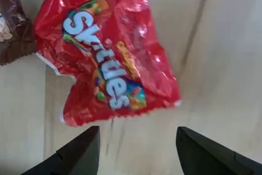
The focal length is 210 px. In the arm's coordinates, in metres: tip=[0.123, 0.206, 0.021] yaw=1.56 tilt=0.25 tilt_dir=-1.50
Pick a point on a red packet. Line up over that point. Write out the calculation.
Red packet: pixel (113, 56)
Where the gripper would land: (150, 119)
Offset right in the image ≈ -0.017 m
Offset up in the image ≈ 0.042 m
Image right, in the arm's axes = (cos(yaw), sin(yaw)) = (cos(1.56), sin(1.56)) = (0.011, 1.000)
Image up, in the arm's axes = (-sin(yaw), cos(yaw)) = (-1.000, 0.011)
Move = offset right * image right + offset up * image up = -0.017 * (0.011, 1.000) + 0.042 * (-1.000, 0.011) = (-0.042, -0.017) m
Target = tip + move = (0.123, 0.206) + (-0.042, -0.017) = (0.081, 0.189) m
Distance to move = sqrt((-0.042)^2 + (-0.017)^2) = 0.045 m
Already lined up (within 0.02 m)? 0.045 >= 0.02, so no
